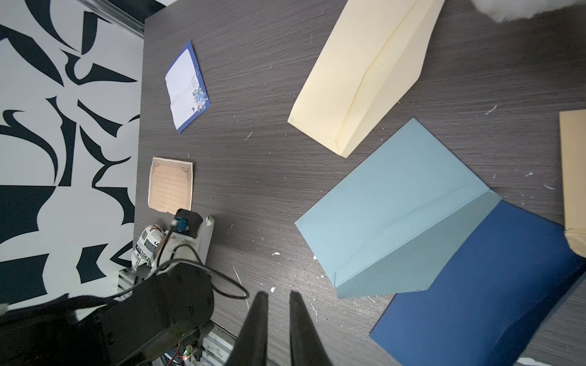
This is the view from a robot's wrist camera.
(1) Is the light blue envelope at (396, 203) beyond where the jaws end up after a 100 millimetres advance along their pointing direction?
Solution: Yes
(2) distance left right from fingers to the light blue envelope at (396, 203)? Reply in plain English.
Solution: That's 147 millimetres right.
